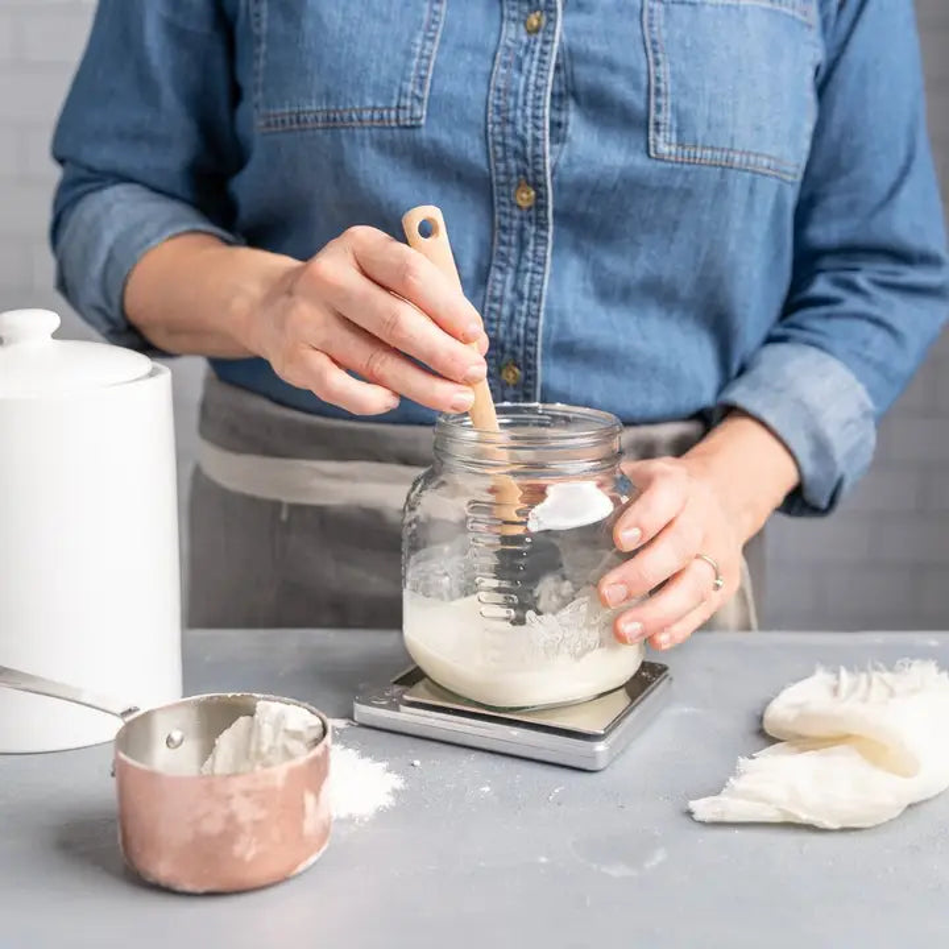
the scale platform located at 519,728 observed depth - 0.967 meters
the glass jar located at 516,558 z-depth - 0.989 meters
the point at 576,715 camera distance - 0.983 meters
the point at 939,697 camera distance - 0.988 meters
